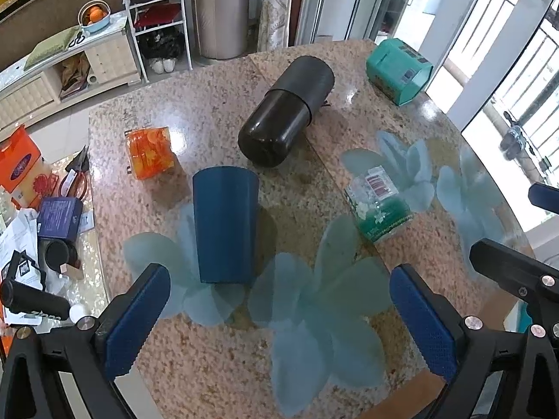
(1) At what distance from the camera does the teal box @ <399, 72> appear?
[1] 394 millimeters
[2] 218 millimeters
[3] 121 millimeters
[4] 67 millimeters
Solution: 1
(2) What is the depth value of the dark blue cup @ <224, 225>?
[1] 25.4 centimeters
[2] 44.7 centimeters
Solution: 1
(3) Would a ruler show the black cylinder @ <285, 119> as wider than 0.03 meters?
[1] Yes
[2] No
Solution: 1
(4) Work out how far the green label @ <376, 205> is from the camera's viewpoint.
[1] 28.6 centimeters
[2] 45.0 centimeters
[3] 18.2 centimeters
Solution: 1
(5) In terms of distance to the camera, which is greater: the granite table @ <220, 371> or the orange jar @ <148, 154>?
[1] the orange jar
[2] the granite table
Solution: 1
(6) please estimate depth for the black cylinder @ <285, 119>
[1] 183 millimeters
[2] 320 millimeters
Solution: 2
